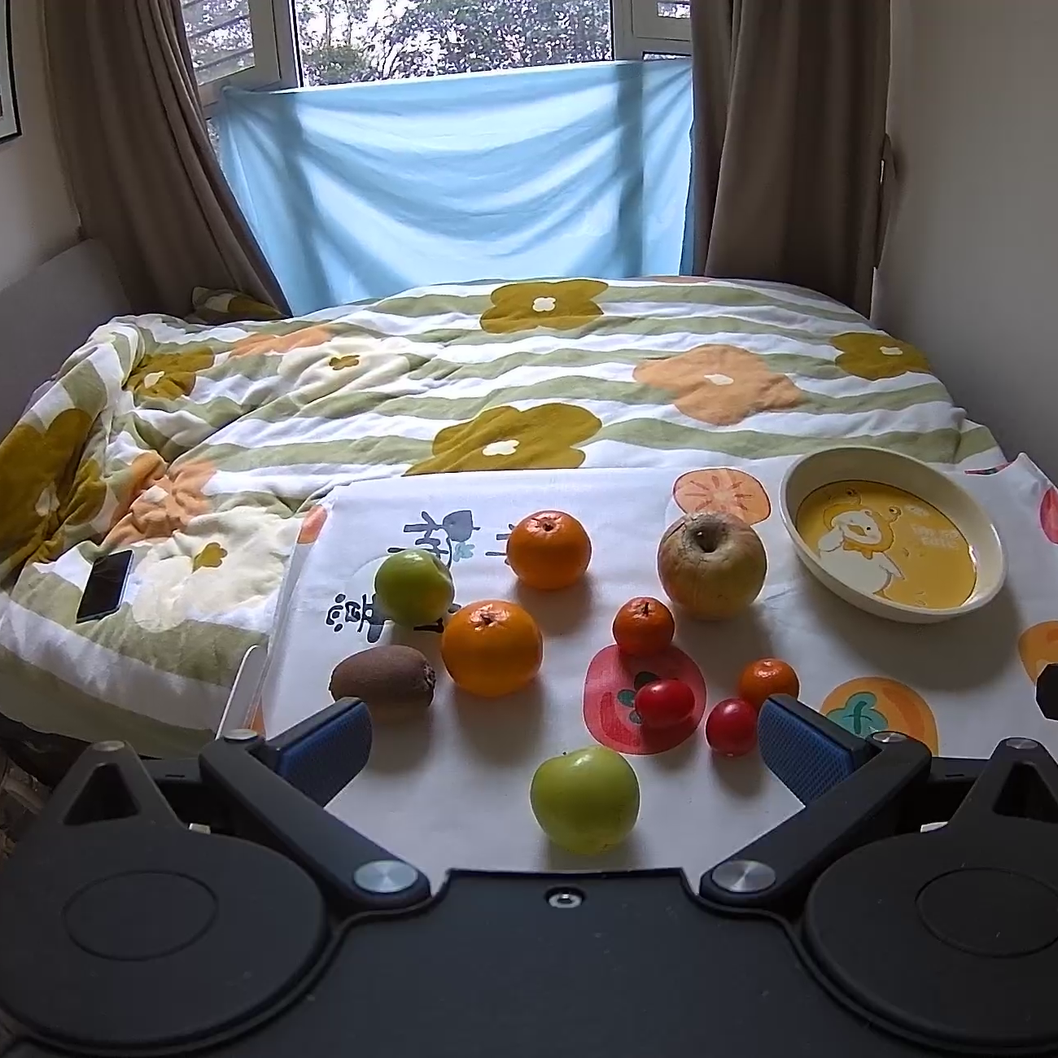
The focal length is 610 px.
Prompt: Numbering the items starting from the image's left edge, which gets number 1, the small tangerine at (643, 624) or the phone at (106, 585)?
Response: the phone

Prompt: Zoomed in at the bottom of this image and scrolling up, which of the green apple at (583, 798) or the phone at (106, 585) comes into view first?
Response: the green apple

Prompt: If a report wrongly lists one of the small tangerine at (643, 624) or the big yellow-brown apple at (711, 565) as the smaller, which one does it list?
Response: the big yellow-brown apple

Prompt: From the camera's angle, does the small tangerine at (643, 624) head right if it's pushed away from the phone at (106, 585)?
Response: yes

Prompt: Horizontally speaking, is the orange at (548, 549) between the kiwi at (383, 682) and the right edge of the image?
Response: yes

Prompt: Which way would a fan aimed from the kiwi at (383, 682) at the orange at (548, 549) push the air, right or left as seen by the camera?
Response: right

